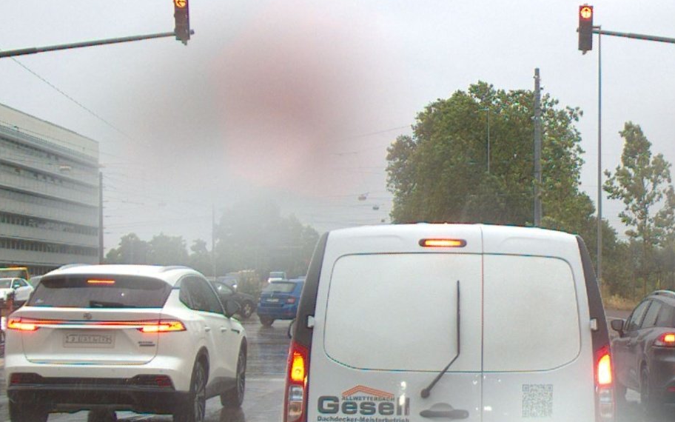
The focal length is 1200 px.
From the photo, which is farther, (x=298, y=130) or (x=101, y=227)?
(x=101, y=227)

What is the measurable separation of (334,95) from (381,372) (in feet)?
4.24

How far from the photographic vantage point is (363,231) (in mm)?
5888

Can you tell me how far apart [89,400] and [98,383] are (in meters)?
0.19

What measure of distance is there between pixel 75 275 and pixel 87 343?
28.7 inches

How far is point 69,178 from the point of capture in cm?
1164

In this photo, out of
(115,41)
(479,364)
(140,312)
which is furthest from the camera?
(115,41)

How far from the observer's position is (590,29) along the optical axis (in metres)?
22.7

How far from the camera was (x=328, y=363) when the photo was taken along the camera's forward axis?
578 cm

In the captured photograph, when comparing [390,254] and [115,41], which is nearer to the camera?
[390,254]

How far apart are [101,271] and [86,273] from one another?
14 cm

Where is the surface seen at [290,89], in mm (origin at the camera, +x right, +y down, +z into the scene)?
(-221, -551, 5846)

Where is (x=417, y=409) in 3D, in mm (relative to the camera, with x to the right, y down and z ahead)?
(379, 905, 5703)

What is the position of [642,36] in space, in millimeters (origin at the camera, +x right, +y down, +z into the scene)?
(5904, -3237, 22883)

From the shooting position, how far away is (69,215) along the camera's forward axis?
11.6 m

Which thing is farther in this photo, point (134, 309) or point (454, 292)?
point (134, 309)

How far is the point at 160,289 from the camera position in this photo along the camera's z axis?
11.7 metres

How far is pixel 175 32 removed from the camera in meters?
23.5

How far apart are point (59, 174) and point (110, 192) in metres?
0.51

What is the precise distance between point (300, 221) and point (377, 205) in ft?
1.26

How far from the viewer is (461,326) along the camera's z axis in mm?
5722

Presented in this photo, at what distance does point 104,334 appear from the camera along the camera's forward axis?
1148cm

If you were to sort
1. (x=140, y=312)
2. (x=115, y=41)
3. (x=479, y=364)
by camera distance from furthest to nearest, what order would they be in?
(x=115, y=41)
(x=140, y=312)
(x=479, y=364)
